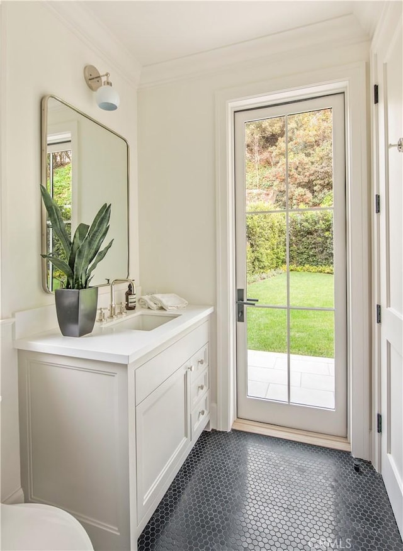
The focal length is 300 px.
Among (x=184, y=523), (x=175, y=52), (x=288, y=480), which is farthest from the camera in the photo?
(x=175, y=52)

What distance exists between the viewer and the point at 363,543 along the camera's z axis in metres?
1.24

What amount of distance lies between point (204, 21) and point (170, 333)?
176 centimetres

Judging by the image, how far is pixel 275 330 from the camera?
2.05m

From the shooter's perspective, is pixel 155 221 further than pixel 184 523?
Yes

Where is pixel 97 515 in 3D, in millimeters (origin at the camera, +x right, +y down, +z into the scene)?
(-415, 964, 1191)

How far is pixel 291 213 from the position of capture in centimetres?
199

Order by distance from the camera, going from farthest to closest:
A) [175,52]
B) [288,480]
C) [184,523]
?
1. [175,52]
2. [288,480]
3. [184,523]

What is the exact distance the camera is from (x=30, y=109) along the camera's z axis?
139 centimetres

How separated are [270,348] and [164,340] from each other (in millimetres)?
991

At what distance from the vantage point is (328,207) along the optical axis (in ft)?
6.28

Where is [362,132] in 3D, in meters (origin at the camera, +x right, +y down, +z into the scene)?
(0.92, -0.82, 1.70)

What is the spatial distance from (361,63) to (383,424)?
201cm

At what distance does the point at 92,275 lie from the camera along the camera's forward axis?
1765 millimetres

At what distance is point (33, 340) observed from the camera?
1.30 m

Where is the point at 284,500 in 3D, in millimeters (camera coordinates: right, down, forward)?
(405, 1103, 1451)

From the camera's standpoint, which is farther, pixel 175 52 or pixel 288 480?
pixel 175 52

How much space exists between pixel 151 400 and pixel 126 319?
64cm

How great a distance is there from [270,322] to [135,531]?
134 centimetres

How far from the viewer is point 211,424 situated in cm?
206

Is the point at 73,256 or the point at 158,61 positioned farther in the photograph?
the point at 158,61

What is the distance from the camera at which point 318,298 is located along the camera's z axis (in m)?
1.97

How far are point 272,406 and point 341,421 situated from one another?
1.45ft
